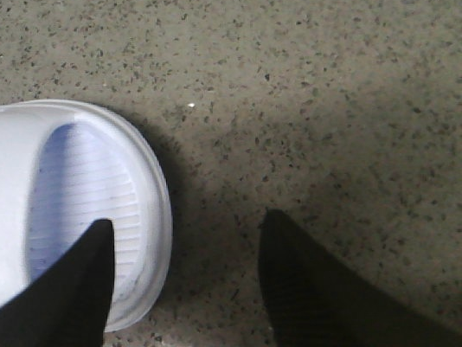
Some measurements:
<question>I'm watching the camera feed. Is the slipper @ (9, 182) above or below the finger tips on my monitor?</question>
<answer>above</answer>
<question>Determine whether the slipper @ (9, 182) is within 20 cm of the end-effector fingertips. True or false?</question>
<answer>true</answer>
